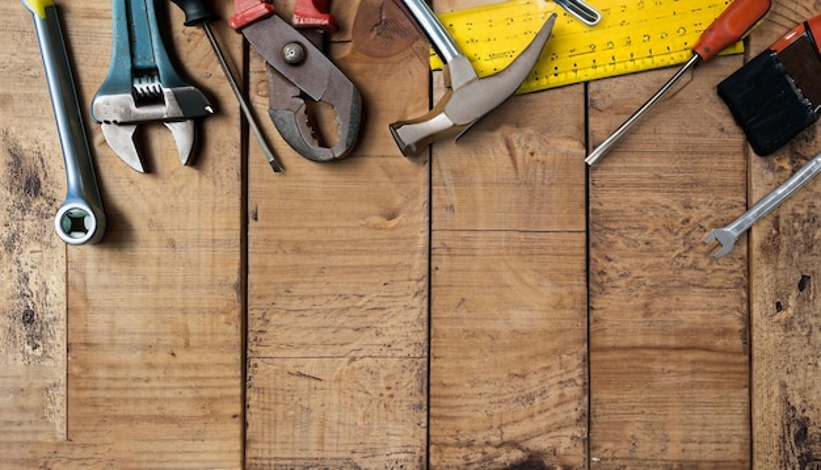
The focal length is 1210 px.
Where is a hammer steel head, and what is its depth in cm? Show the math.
Location: (468, 97)
Endpoints: (399, 147), (555, 21)
Apparent span = sqrt((555 - 399)**2 + (147 - 21)**2) = 201 px
True span ~ 13.9 cm
Distance = focal length * true span / apparent span = 1210 * 13.9 / 201 = 83.7 cm
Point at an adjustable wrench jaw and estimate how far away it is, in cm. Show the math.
Location: (160, 110)
Endpoints: (96, 121), (213, 112)
Apparent span = sqrt((213 - 96)**2 + (121 - 112)**2) = 117 px
True span ~ 8.2 cm
Distance = focal length * true span / apparent span = 1210 * 8.2 / 117 = 84.8 cm
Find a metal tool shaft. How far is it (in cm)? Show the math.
Location: (241, 100)
Endpoints: (202, 22), (277, 171)
Apparent span = sqrt((277 - 202)**2 + (171 - 22)**2) = 167 px
True span ~ 11.7 cm
Distance = focal length * true span / apparent span = 1210 * 11.7 / 167 = 84.8 cm
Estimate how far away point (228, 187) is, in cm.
87.1
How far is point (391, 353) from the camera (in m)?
0.87
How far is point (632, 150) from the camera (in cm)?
87.0
